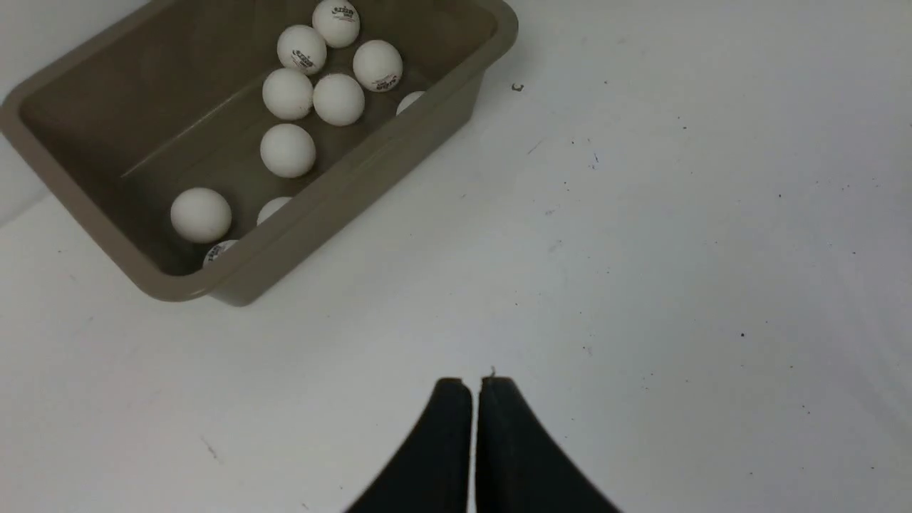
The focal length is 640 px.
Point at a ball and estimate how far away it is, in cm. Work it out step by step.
Location: (201, 211)
Endpoints: (200, 188), (200, 243)
Apparent size = 243 - 188 = 55 px
True size ≈ 3.9 cm
Distance = focal length * true size / apparent size = 640 * 3.9 / 55 = 45.4 cm
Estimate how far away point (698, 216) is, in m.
0.472
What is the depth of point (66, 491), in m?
0.393
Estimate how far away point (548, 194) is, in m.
0.487
